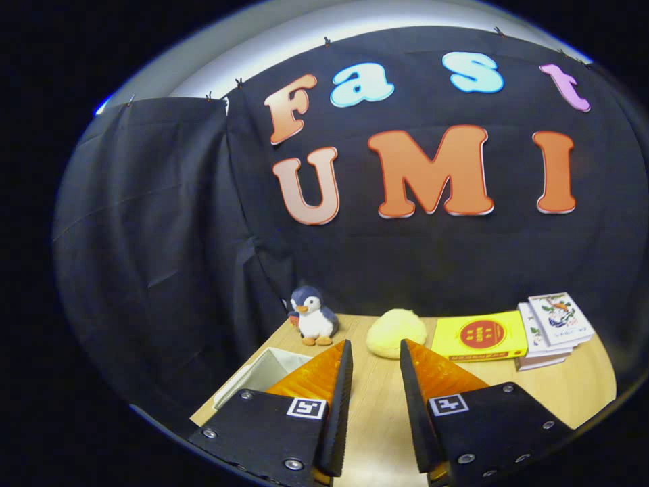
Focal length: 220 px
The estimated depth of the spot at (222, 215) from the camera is 100.2 centimeters.
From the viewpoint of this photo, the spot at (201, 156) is 91.9 centimeters away.
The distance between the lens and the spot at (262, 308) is 107.2 centimeters.
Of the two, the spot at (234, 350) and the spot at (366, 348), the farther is the spot at (234, 350).
